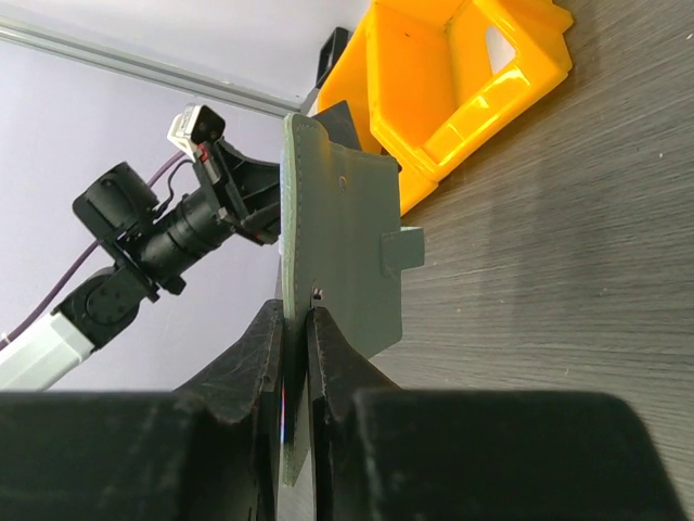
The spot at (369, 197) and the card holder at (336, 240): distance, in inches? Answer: 1.5 in
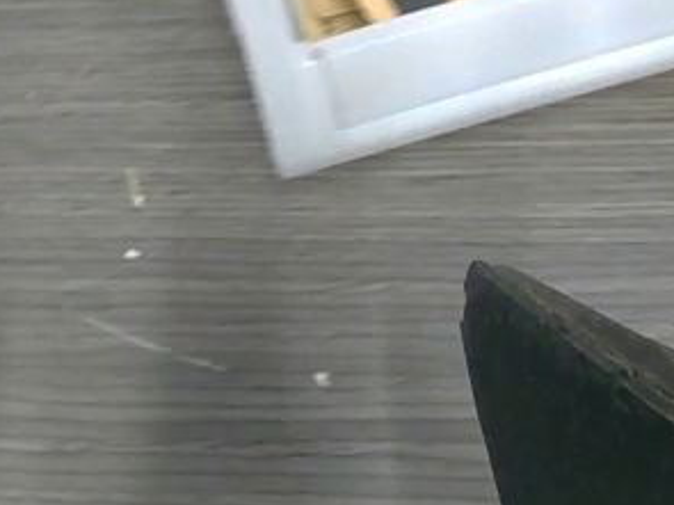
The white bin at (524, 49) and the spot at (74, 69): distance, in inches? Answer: 4.7 in
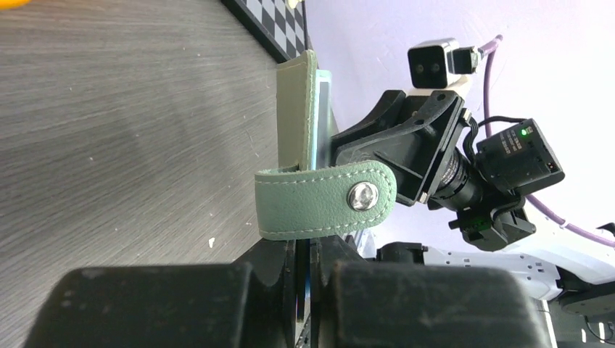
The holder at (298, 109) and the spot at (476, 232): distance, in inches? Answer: 12.1 in
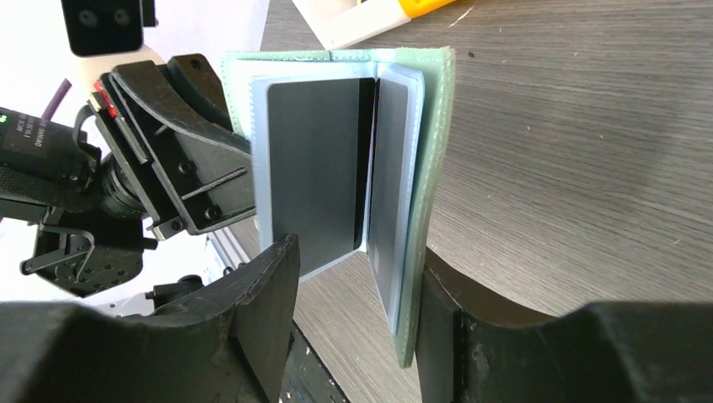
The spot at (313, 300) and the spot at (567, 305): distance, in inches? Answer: 11.5 in
